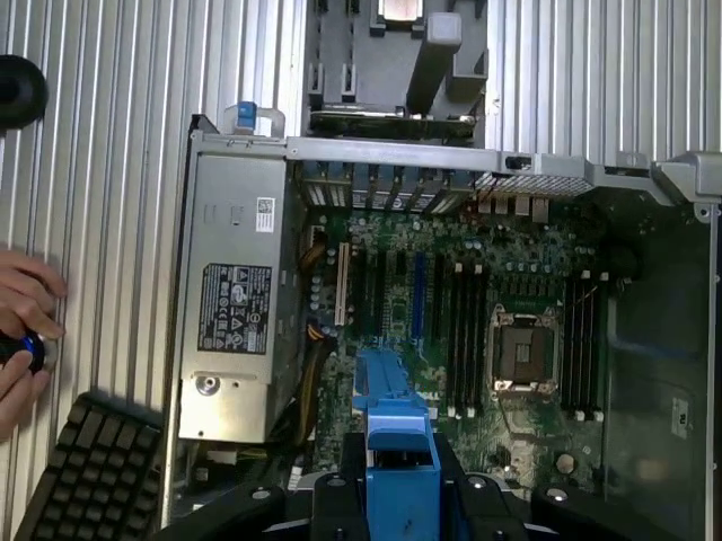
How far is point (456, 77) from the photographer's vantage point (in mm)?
465

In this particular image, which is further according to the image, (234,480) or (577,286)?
(577,286)

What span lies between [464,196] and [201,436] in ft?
0.950

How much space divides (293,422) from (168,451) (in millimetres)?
112

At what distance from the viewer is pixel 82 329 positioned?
0.487 metres

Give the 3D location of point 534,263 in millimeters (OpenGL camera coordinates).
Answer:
(188, 14, -479)

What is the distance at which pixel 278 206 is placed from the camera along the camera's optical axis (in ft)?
1.079

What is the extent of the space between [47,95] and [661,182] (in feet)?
2.054

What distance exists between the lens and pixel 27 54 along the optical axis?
19.79 inches

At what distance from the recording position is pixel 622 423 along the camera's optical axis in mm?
449

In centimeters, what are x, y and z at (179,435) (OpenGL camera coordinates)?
(-13.2, -11.7, -32.2)

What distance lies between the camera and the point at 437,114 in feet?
1.630

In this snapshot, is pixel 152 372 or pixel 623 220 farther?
pixel 152 372

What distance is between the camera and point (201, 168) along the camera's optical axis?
12.89 inches

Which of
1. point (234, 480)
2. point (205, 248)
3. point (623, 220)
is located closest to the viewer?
point (205, 248)

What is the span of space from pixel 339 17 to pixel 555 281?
14.92 inches

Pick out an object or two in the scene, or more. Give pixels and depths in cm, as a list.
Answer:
- keyboard (84, 467): 45.2 cm
- blue bracket (394, 450): 11.4 cm

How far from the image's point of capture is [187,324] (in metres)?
0.324
